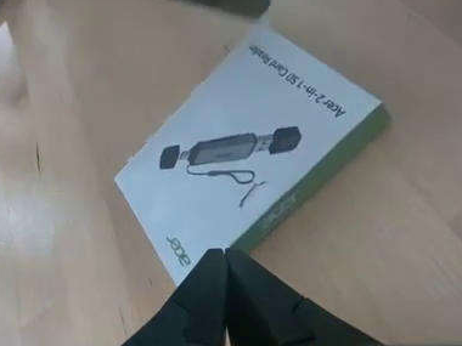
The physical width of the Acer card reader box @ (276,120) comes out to 112 mm.
